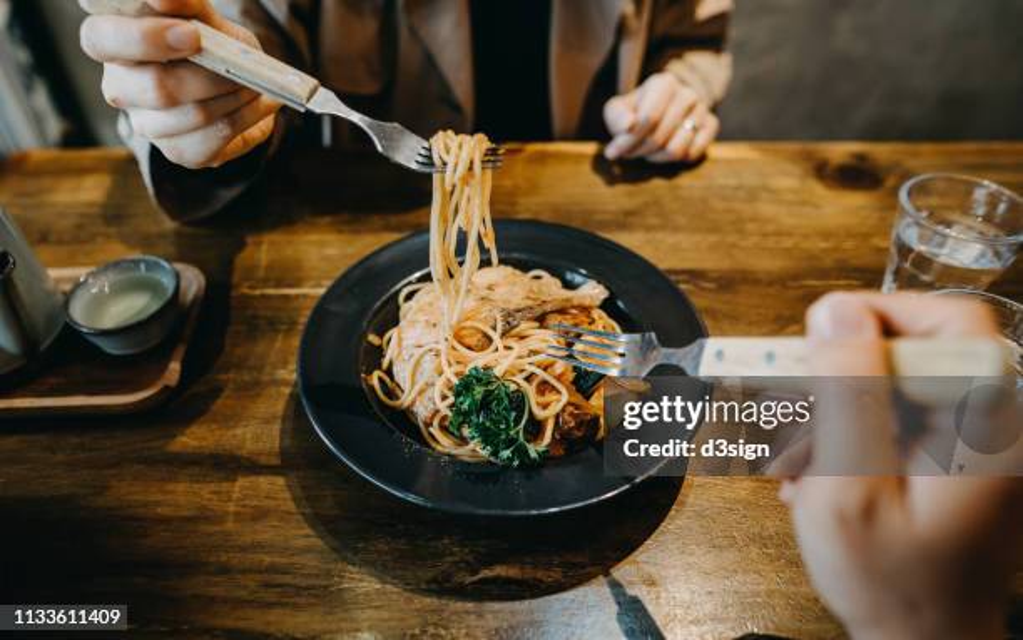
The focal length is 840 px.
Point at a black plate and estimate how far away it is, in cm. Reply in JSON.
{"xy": [395, 431], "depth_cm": 44.1}
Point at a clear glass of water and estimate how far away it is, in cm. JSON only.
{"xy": [953, 234], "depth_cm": 52.4}
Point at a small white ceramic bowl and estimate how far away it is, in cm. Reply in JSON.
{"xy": [126, 304], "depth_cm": 51.1}
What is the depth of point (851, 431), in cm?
30.2
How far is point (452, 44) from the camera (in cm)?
66.7
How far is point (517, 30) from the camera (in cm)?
73.0
